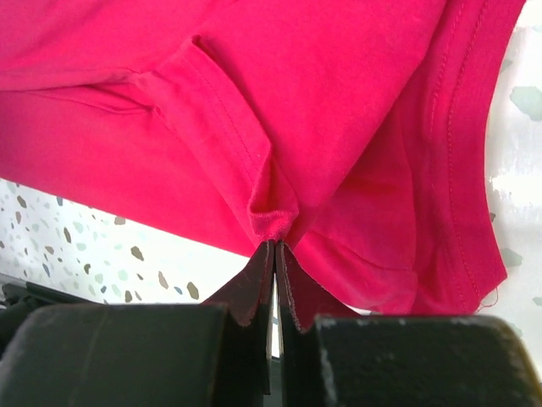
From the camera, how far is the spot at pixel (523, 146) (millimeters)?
162 millimeters.
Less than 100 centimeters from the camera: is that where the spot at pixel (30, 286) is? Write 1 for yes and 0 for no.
1
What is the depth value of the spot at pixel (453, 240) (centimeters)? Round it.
19 centimeters.
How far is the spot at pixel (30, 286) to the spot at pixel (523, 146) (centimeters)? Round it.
62 centimeters.
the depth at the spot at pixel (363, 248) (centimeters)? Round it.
20 centimeters.
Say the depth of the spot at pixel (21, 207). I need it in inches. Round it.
18 inches.
